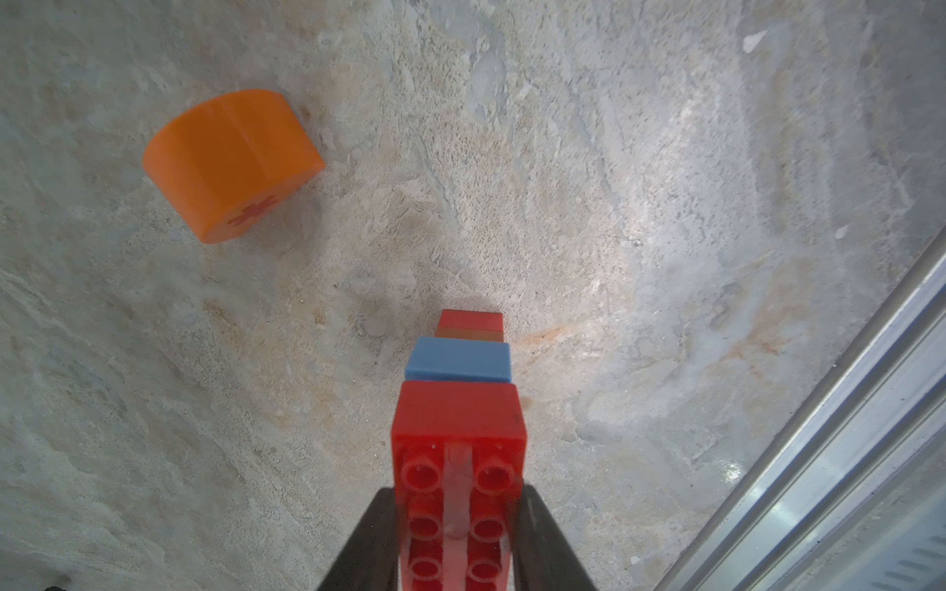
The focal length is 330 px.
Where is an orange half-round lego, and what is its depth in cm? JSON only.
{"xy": [234, 154], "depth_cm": 11.8}
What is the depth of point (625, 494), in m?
0.206
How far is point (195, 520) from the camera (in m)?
0.259
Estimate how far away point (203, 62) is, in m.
0.131
